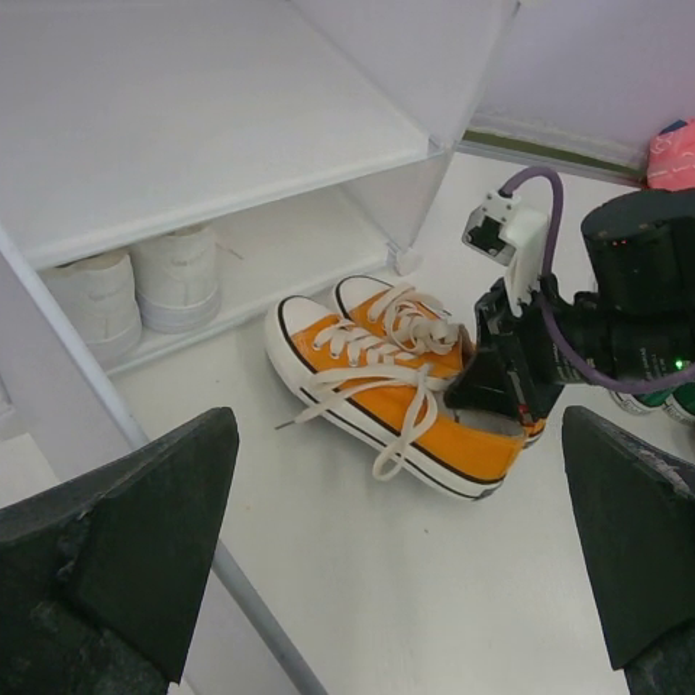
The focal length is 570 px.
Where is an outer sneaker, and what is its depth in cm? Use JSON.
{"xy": [371, 387], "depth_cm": 44.3}
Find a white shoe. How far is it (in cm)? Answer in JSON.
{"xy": [174, 264], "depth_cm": 46.3}
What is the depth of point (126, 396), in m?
0.47
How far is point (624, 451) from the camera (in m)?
0.11
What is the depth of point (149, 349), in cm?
49.3
